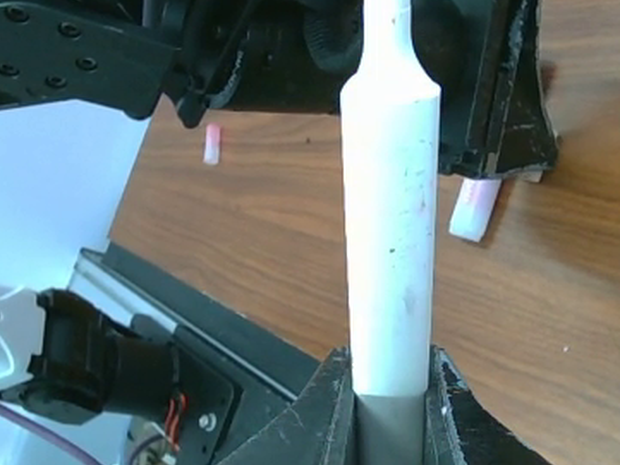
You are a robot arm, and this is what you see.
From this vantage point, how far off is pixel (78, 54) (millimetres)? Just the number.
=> 217
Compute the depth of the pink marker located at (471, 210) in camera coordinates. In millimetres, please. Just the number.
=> 388
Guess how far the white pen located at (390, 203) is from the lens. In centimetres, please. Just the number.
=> 9.3
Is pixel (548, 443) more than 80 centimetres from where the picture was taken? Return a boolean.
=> False
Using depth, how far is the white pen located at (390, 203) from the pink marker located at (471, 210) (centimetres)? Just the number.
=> 30.6
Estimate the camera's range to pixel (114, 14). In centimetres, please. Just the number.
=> 21.2
